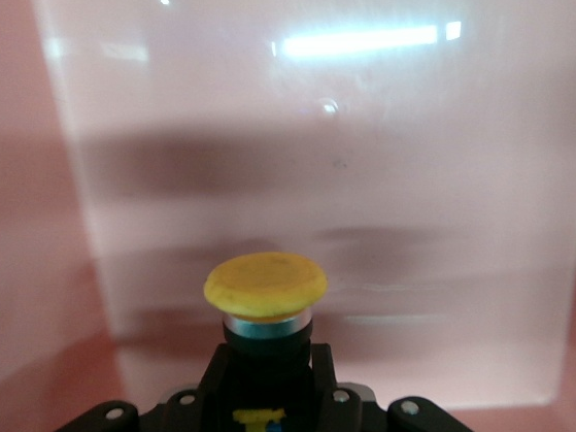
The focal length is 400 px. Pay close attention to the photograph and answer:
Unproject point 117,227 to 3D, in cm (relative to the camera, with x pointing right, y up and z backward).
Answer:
(-7.7, -0.5, -18.2)

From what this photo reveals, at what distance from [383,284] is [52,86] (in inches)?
6.49

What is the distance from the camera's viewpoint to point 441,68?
155mm

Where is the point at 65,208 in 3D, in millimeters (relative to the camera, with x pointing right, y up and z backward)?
(-94, 3, -171)

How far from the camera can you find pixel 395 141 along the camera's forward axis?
0.540ft

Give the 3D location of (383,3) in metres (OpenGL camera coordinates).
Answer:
(0.036, 0.080, -0.150)

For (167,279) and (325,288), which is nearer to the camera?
(325,288)

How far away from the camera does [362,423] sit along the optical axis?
10.8 cm

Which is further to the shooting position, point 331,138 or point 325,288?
point 331,138

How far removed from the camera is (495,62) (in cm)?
15.3

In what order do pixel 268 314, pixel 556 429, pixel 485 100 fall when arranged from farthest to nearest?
1. pixel 556 429
2. pixel 485 100
3. pixel 268 314

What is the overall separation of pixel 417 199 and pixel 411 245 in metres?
0.022

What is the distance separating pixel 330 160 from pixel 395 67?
44mm

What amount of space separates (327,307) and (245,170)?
75mm

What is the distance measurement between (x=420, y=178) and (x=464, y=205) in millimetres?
23

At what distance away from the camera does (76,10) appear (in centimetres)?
15.6

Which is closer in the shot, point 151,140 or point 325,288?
point 325,288

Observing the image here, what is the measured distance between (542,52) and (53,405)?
239mm

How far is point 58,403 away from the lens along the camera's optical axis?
16.3cm

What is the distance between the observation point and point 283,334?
125 mm

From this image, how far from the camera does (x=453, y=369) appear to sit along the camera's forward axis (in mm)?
196

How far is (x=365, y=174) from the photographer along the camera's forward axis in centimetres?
16.9

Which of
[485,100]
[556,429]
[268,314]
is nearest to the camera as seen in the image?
[268,314]
